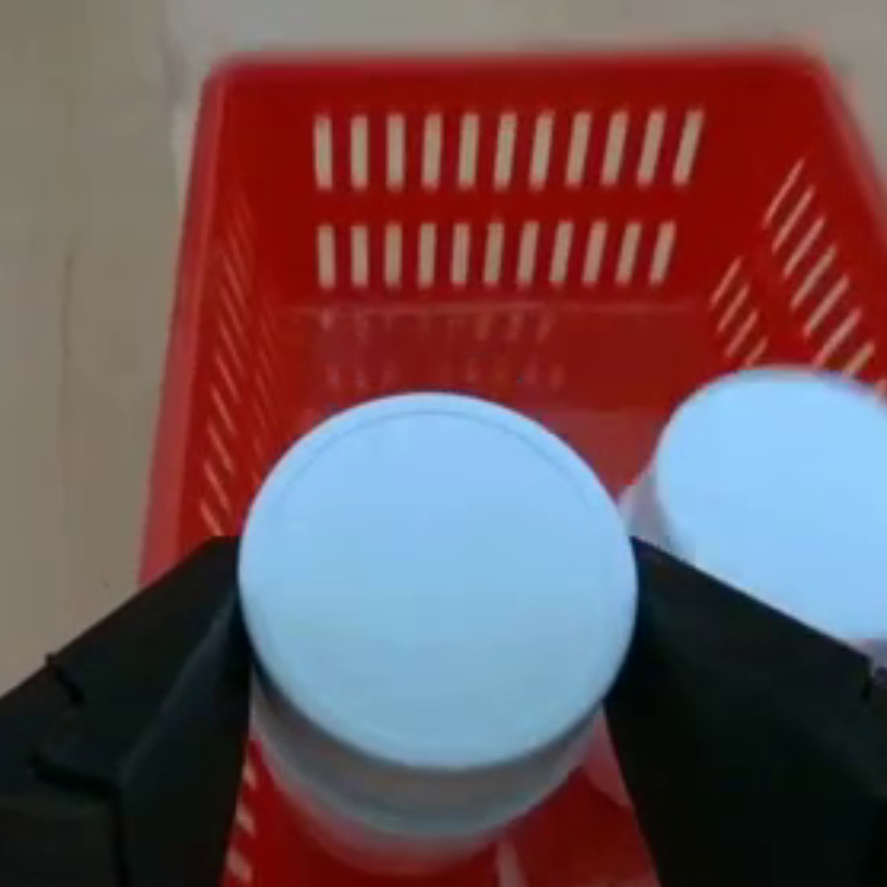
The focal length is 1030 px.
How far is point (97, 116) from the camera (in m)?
0.271
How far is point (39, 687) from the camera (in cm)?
7.1
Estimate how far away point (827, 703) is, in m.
0.068
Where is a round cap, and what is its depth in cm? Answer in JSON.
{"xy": [435, 553], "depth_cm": 9.0}
